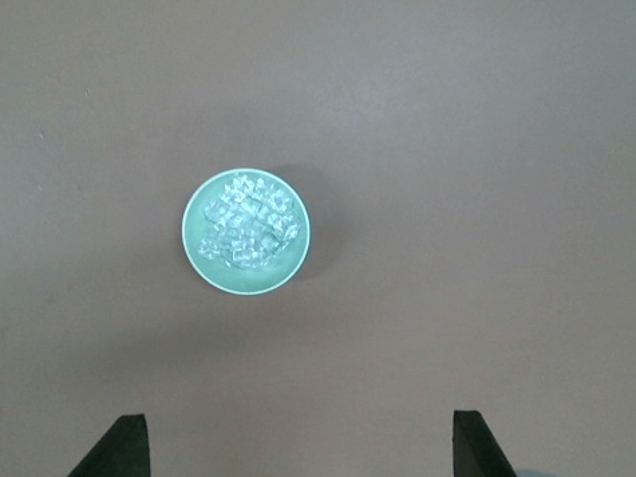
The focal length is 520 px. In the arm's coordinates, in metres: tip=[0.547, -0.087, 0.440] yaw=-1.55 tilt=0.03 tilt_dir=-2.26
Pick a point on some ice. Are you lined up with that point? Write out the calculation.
Ice: pixel (249, 225)
Where the gripper would land: (314, 233)
Offset right in the picture ≈ -0.070 m
Offset up in the picture ≈ 0.013 m
Picture right, in the arm's axes = (cos(yaw), sin(yaw)) = (cos(-1.55), sin(-1.55)) = (0.021, -1.000)
Picture up, in the arm's axes = (-sin(yaw), cos(yaw)) = (1.000, 0.021)
Move = offset right * picture right + offset up * picture up = -0.070 * (0.021, -1.000) + 0.013 * (1.000, 0.021) = (0.012, 0.070) m
Goal = tip + move = (0.547, -0.087) + (0.012, 0.070) = (0.559, -0.017) m
Distance to move = sqrt(0.012^2 + 0.070^2) = 0.071 m
Lined up (within 0.02 m)? 0.071 >= 0.02, so no
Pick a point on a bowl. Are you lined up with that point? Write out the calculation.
Bowl: pixel (193, 233)
Where the gripper would land: (314, 233)
Offset right in the picture ≈ -0.129 m
Offset up in the picture ≈ 0.008 m
Picture right, in the arm's axes = (cos(yaw), sin(yaw)) = (cos(-1.55), sin(-1.55)) = (0.021, -1.000)
Picture up, in the arm's axes = (-sin(yaw), cos(yaw)) = (1.000, 0.021)
Move = offset right * picture right + offset up * picture up = -0.129 * (0.021, -1.000) + 0.008 * (1.000, 0.021) = (0.005, 0.129) m
Goal = tip + move = (0.547, -0.087) + (0.005, 0.129) = (0.552, 0.042) m
Distance to move = sqrt(0.005^2 + 0.129^2) = 0.129 m
Lined up (within 0.02 m)? 0.129 >= 0.02, so no
